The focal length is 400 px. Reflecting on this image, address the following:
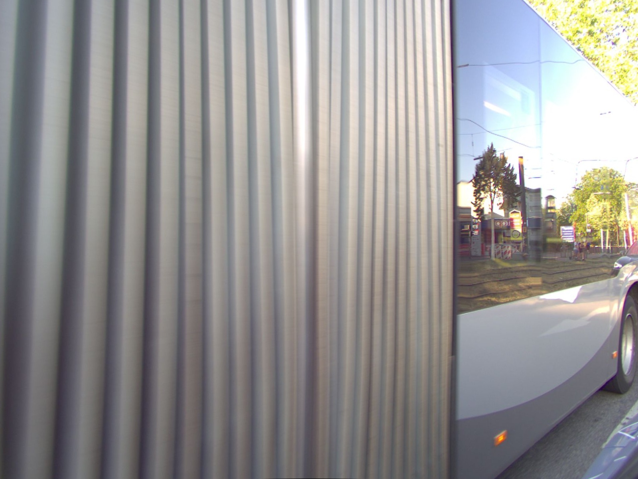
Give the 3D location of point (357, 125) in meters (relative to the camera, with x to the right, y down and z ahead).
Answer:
(0.14, -0.40, 1.46)

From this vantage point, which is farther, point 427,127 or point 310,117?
point 427,127

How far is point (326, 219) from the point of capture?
4.48ft

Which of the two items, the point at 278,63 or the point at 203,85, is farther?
the point at 278,63

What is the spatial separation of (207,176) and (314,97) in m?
0.53

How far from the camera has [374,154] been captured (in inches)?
58.4

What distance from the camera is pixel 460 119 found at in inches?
70.3

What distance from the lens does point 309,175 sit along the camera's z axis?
4.38ft

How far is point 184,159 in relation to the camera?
39.9 inches

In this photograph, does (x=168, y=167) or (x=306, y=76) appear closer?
(x=168, y=167)

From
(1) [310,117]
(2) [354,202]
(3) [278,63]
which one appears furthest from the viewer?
(2) [354,202]

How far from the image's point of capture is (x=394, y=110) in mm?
1593

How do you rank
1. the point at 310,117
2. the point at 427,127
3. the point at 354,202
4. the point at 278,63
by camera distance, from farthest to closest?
the point at 427,127
the point at 354,202
the point at 310,117
the point at 278,63

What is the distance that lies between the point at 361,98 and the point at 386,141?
0.65 ft

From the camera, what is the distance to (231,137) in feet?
3.65

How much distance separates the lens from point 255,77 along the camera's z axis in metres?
1.20

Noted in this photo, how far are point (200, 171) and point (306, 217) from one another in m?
0.38

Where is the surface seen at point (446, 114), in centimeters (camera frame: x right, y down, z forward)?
(54, -51, 168)

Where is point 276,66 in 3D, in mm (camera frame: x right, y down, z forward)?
(-128, -505, 1191)

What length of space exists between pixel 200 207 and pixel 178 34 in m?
0.45

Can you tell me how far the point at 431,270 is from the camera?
12.4 ft

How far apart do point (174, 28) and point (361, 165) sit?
0.79 m

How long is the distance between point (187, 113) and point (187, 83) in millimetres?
73
